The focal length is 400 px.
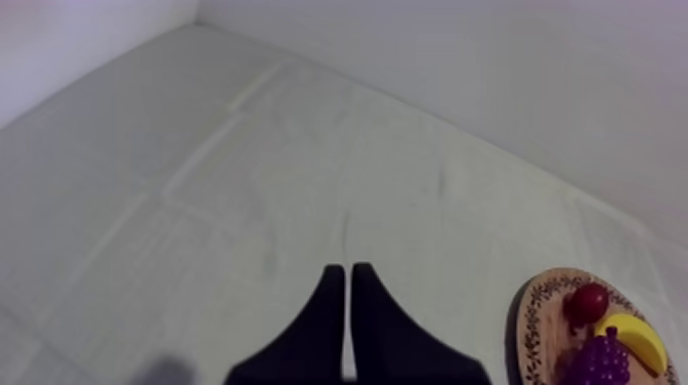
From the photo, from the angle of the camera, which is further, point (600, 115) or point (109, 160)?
point (600, 115)

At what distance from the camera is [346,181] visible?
0.471 metres

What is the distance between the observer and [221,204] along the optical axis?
0.391 meters

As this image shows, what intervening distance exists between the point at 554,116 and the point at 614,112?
0.120 meters

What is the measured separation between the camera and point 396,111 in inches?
25.77

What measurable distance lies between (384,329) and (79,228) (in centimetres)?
35.4

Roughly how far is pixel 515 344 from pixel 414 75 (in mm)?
478

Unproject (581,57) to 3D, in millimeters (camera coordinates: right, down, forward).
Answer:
(396, -230, 546)

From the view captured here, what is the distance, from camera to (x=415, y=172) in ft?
1.727

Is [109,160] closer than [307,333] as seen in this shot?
No

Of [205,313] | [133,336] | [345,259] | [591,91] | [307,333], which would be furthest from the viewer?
[591,91]

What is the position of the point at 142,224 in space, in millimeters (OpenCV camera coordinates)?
(-193, 28, 345)

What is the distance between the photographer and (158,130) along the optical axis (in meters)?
0.453

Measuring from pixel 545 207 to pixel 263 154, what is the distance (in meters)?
0.432

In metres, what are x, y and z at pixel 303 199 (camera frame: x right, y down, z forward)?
(-0.044, 0.004, 0.431)

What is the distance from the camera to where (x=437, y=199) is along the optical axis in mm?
495

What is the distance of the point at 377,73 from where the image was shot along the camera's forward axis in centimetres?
67.6

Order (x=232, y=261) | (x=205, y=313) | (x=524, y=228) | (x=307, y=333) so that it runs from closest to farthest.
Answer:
(x=307, y=333) < (x=205, y=313) < (x=232, y=261) < (x=524, y=228)

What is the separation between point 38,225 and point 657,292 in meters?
0.855

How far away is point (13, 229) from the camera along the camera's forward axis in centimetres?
28.7

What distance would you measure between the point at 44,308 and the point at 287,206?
264 mm

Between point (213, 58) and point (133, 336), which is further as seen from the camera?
point (213, 58)

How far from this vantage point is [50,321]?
24.5cm
